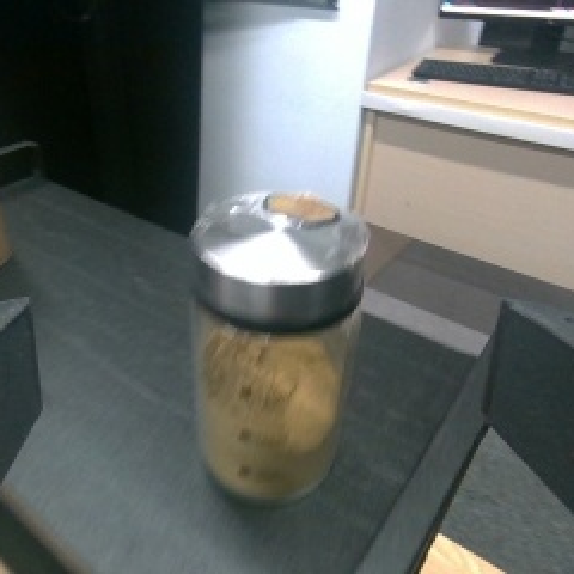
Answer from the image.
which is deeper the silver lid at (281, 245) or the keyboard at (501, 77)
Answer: keyboard
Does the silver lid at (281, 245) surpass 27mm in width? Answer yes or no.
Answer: Yes.
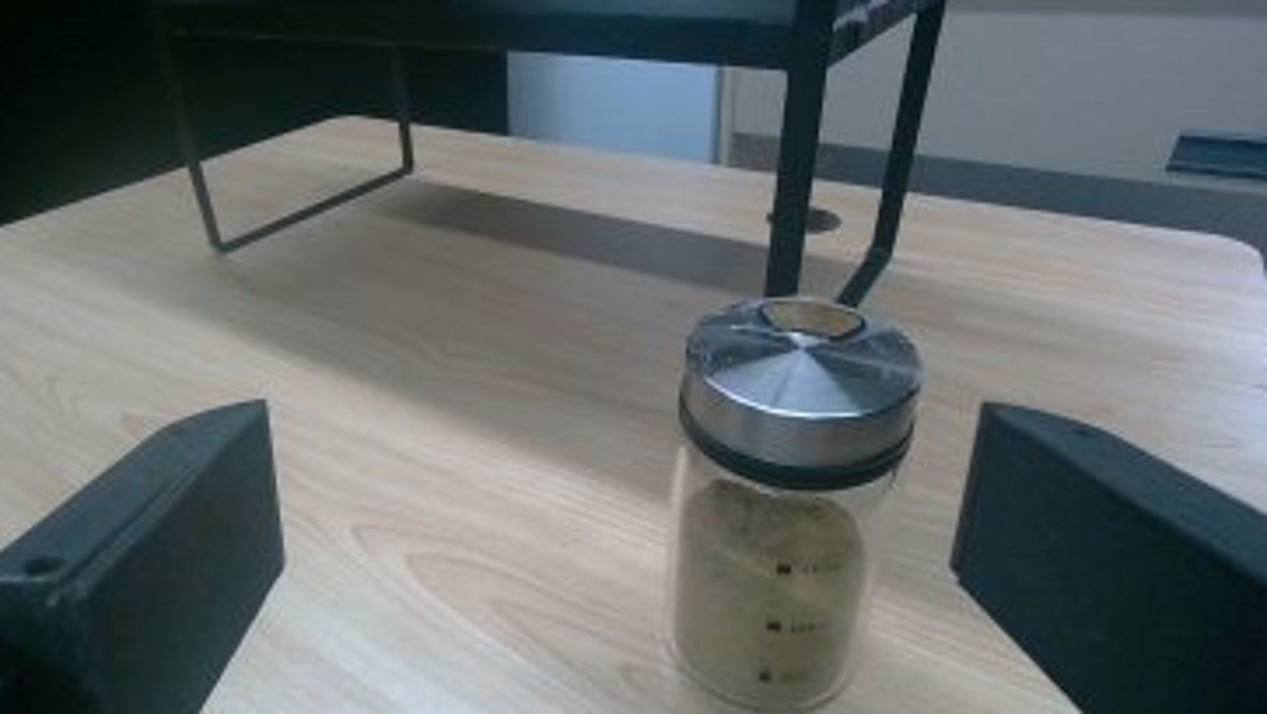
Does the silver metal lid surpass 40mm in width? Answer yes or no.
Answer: Yes.
